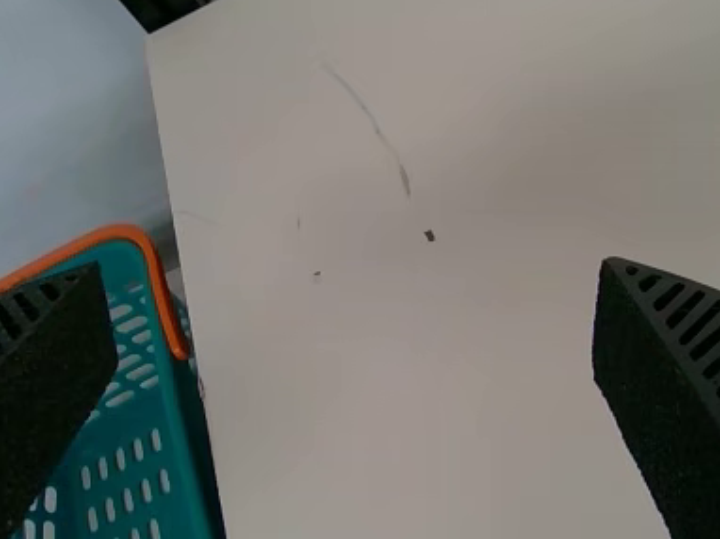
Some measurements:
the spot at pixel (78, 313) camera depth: 0.119 metres
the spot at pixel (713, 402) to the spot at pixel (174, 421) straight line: 0.327 metres
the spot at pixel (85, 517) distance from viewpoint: 0.616 metres
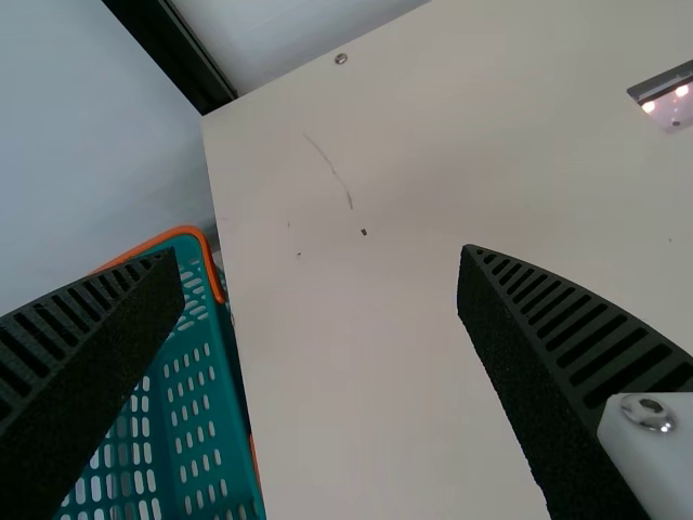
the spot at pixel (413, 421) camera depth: 0.278 metres
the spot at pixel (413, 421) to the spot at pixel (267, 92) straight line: 0.357 metres
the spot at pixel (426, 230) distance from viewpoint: 0.330 metres
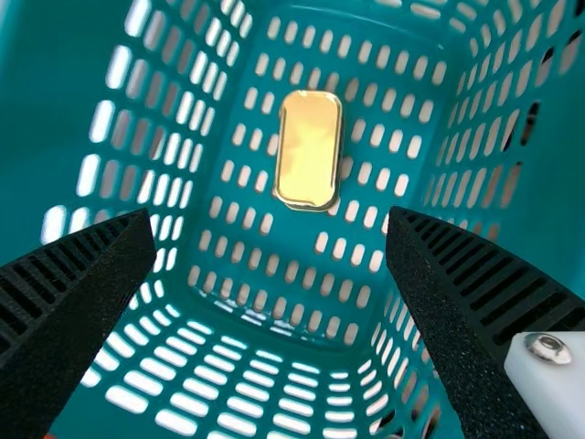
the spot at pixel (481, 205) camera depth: 0.210 metres
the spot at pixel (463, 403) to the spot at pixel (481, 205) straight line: 0.155 metres
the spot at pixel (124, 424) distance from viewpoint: 0.217 metres
